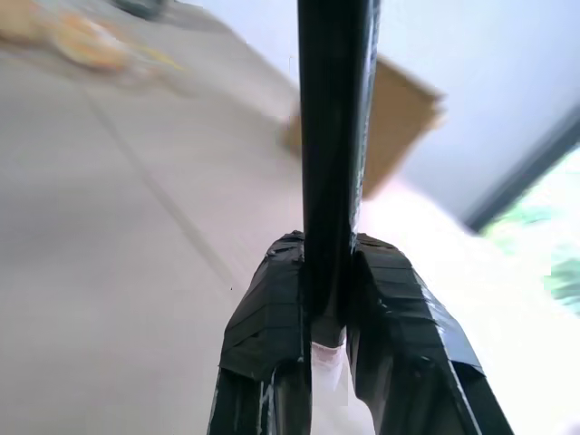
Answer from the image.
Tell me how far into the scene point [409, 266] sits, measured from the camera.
75 mm

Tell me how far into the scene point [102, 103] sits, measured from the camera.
349 mm

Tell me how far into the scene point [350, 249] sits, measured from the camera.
75 mm

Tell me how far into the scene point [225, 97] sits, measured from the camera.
491 mm

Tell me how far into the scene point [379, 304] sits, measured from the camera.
64 mm

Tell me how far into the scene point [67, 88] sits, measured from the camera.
340 mm

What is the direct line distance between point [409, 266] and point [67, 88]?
381 mm

